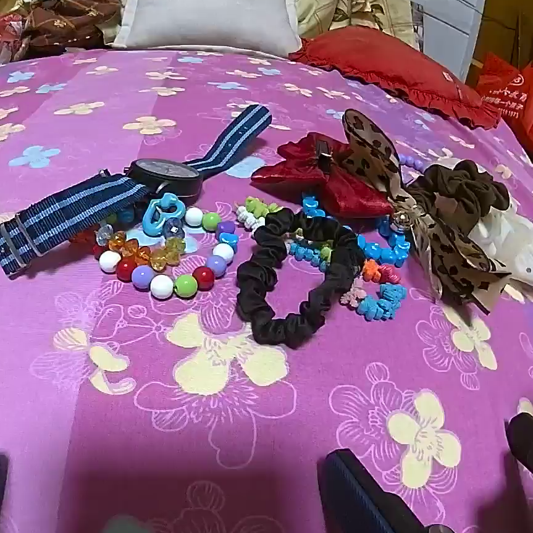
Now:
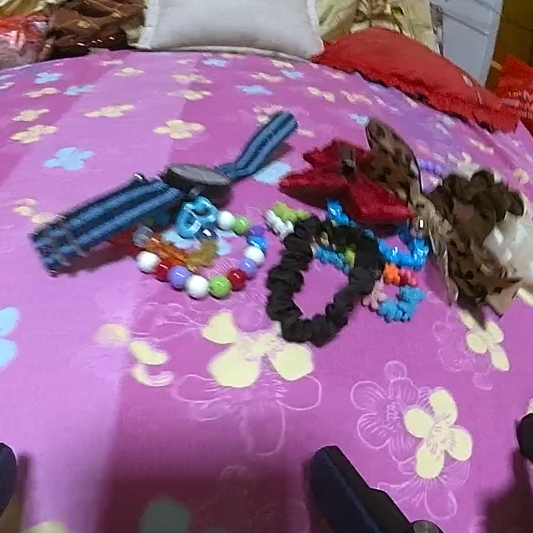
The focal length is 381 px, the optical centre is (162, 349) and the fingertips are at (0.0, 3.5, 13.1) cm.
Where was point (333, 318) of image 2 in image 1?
[308, 318]
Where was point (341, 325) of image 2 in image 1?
[318, 325]
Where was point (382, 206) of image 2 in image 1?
[361, 200]
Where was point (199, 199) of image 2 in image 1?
[166, 194]
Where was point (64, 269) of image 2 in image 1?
[22, 271]
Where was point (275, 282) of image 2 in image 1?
[245, 280]
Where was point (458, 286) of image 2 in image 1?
[442, 282]
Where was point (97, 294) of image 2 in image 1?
[57, 296]
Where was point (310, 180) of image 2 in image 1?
[284, 173]
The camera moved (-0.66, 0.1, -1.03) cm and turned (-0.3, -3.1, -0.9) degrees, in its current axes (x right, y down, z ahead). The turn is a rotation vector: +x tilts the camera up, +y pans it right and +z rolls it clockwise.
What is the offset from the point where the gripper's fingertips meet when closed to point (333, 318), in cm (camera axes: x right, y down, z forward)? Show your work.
Same point in image 1: (308, 318)
Lens distortion: too large to triangulate
Estimated depth ≈ 13.9 cm
Right of the camera ≈ 6.7 cm
Down from the camera ≈ -1.2 cm
Offset = (right, down, depth) - fingertips = (6.7, -1.2, 13.9) - (0.0, 3.5, 13.1) = (6.7, -4.7, 0.8) cm
If I closed now, would that point be between the fingertips? no
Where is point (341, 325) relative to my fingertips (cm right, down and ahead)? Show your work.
Same point in image 1: (318, 325)
Lens distortion: too large to triangulate
Estimated depth ≈ 14.1 cm
Right of the camera ≈ 7.2 cm
Down from the camera ≈ -1.0 cm
Offset = (right, down, depth) - fingertips = (7.2, -1.0, 14.1) - (0.0, 3.5, 13.1) = (7.2, -4.5, 1.0) cm
If I closed now, would that point be between the fingertips? no
